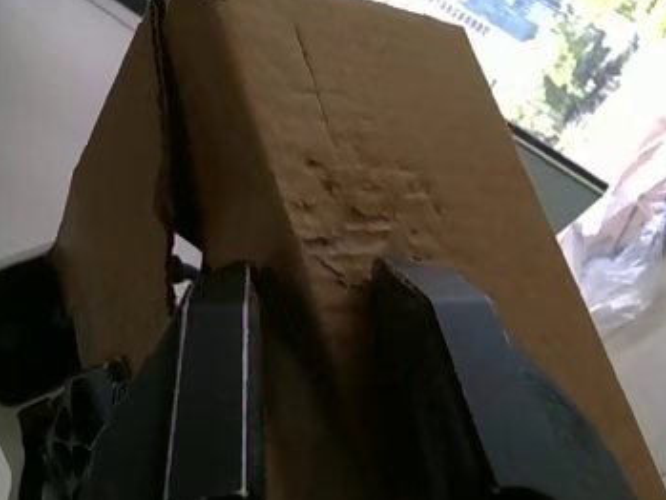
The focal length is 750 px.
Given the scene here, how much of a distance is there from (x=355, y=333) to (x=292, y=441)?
0.66 inches

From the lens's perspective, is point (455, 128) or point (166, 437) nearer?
point (166, 437)

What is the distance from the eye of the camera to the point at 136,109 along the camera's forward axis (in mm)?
131

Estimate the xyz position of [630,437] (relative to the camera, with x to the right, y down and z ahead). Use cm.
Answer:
(4.6, 2.9, 11.9)

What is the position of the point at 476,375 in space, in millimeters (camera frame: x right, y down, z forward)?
(13, 12, 72)

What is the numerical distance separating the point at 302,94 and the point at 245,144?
1.4cm

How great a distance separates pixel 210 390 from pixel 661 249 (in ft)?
1.682

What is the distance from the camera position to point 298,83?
0.385 ft

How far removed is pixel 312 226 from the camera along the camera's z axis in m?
0.103

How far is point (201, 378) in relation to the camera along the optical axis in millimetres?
71

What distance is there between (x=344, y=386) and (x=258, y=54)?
0.178 ft

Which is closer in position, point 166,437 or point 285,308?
point 166,437

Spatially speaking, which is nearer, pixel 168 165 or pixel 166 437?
pixel 166 437

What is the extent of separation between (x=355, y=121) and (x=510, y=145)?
40mm

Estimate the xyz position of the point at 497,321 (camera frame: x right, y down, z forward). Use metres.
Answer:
(0.017, 0.008, 0.080)

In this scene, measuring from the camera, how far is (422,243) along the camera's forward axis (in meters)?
0.115

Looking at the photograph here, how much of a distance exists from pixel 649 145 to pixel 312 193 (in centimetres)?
56.5

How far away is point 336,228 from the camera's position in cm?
10.5

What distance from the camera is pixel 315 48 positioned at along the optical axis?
0.124 meters

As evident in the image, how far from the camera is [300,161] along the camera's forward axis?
0.356 feet

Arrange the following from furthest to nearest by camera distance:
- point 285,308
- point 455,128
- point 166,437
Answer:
point 455,128, point 285,308, point 166,437

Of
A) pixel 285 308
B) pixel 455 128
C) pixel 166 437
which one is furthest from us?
pixel 455 128

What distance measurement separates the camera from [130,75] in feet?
0.439
